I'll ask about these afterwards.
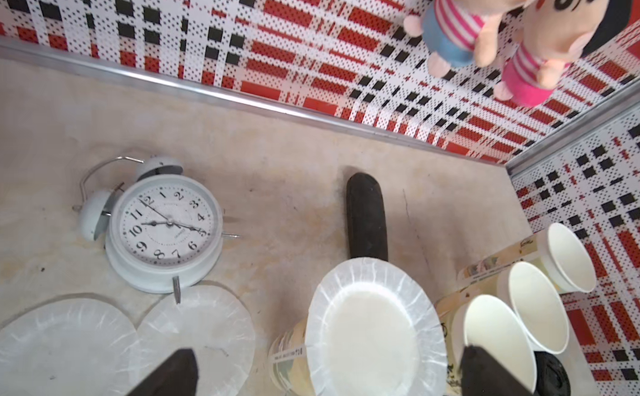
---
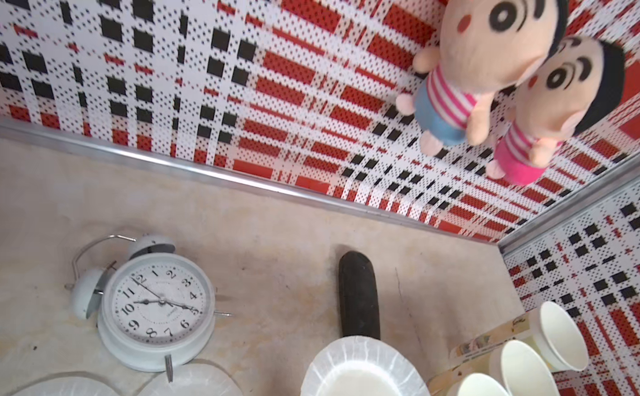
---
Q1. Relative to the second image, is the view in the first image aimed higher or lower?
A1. lower

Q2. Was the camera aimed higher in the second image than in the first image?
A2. yes

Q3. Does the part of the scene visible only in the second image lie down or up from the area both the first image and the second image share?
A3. up

